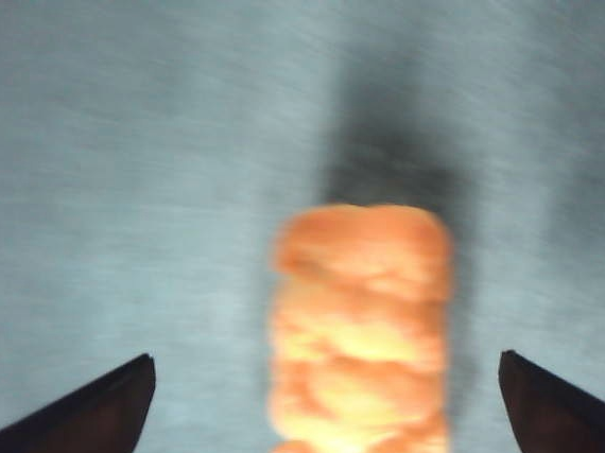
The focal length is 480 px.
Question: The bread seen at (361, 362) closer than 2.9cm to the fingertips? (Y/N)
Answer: Y.

